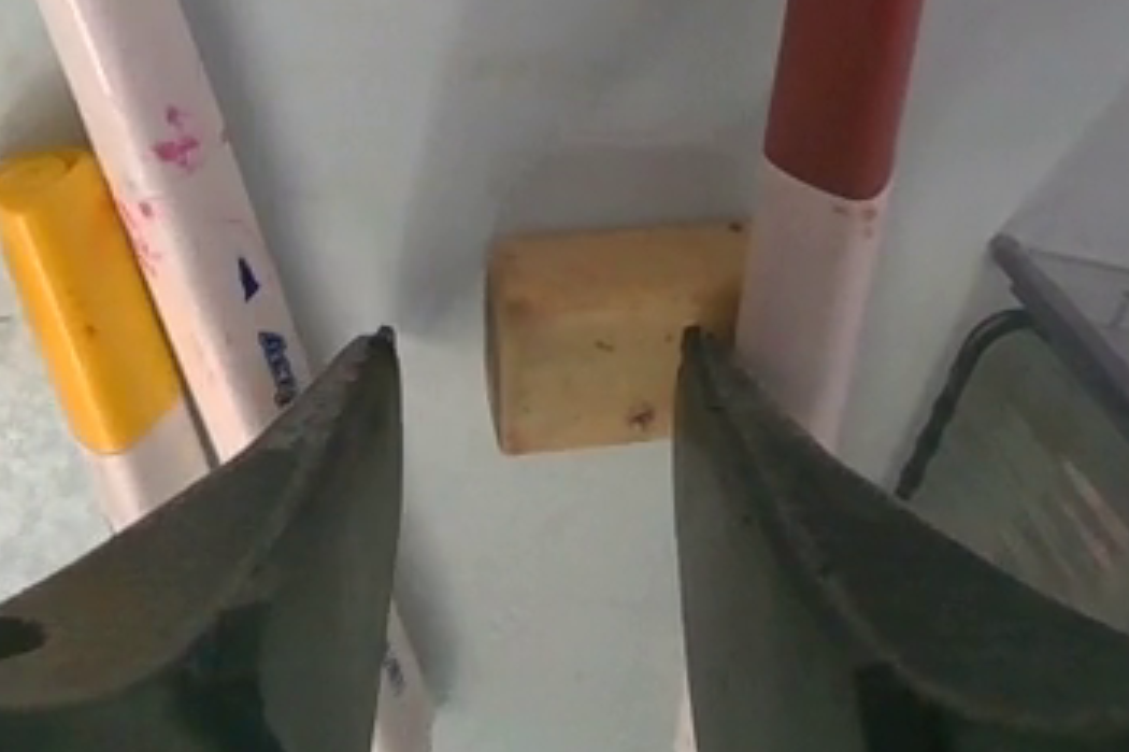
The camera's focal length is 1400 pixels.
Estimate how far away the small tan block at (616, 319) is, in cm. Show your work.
Real span ≈ 2.4 cm
Opposite edges: (611, 230), (624, 439)
Apparent span = √((624 − 611)² + (439 − 230)²) = 209 px
Depth = focal length × real span ÷ apparent span = 1400 × 2.4 ÷ 209 = 16.1 cm
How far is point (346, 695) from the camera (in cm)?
9.6
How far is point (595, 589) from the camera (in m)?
0.180
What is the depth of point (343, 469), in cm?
10.7
